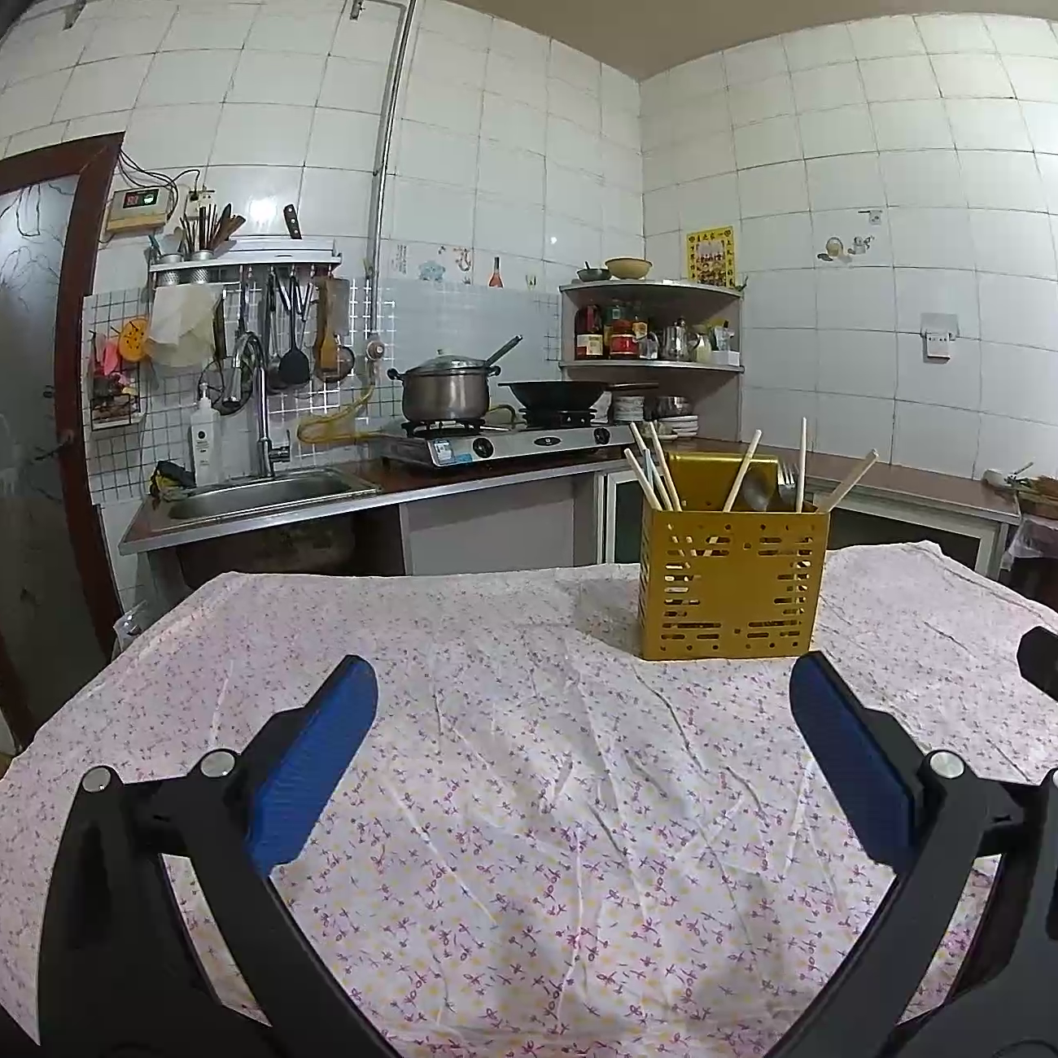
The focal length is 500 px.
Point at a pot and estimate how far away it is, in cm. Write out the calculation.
Position in the image: (447, 387)
Edges: (454, 355), (471, 421)
Size in pixels = sqrt((471 - 454)^2 + (421 - 355)^2) = 68 px
True size: about 17.8 cm
Distance = focal length * true size / size in pixels = 500 * 17.8 / 68 = 130.9 cm
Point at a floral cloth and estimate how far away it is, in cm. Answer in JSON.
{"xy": [569, 842], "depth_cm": 21.9}
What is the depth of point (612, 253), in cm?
203.1
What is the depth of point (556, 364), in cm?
195.7
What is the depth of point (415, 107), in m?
1.258
